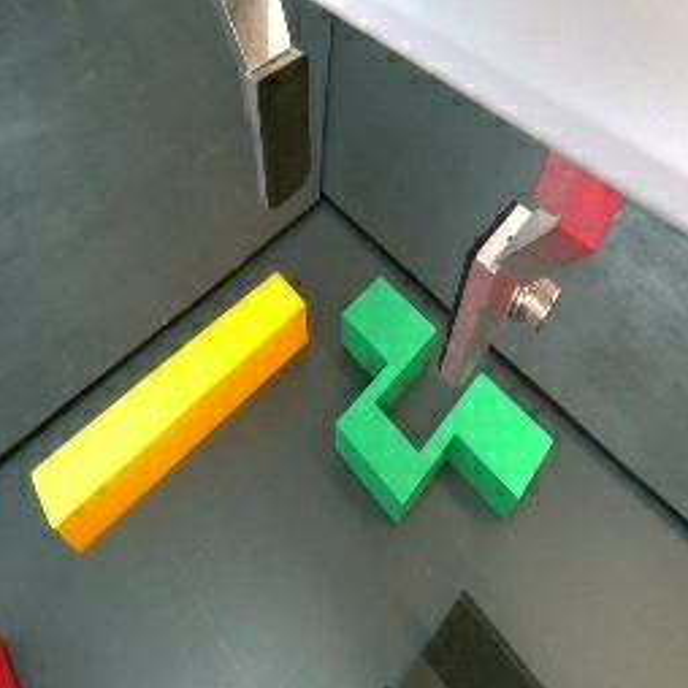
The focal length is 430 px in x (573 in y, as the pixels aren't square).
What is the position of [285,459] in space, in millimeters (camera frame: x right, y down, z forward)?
(-43, 63, 310)

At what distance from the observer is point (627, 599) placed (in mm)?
271

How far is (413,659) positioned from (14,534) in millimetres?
270

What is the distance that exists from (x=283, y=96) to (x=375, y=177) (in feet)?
0.868

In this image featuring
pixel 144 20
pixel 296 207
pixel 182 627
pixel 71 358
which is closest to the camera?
pixel 182 627

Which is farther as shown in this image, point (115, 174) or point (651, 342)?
point (115, 174)

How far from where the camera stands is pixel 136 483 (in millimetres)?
283

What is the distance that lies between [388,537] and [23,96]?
0.317m

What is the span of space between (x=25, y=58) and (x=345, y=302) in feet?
0.836

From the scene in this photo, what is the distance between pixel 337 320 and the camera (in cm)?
37.1

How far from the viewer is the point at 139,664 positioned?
247mm

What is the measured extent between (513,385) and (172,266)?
0.959 feet

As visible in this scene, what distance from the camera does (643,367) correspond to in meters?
0.281

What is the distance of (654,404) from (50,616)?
15.81 inches

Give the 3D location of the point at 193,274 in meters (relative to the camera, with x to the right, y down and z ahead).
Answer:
(-0.132, -0.045, 0.369)

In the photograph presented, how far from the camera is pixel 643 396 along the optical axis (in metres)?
0.288

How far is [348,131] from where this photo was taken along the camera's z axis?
0.384 metres

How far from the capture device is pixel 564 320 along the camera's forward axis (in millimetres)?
315

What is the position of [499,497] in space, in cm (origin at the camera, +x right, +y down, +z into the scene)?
(10.4, 7.7, 28.3)

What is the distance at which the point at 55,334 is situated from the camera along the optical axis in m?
0.313

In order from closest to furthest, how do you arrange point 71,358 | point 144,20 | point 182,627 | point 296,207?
point 182,627, point 144,20, point 71,358, point 296,207

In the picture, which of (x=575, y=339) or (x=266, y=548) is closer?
(x=266, y=548)

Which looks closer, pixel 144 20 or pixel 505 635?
pixel 505 635
